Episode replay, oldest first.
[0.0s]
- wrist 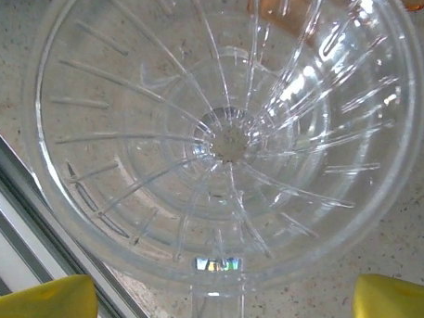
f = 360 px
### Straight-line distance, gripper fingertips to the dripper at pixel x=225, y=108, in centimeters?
8.7

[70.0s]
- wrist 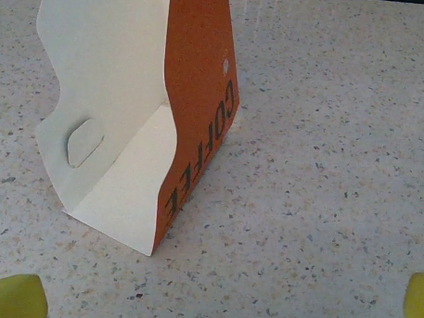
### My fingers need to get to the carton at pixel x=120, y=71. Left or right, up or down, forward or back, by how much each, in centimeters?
left: 5.7 / up: 2.6 / forward: 13.7

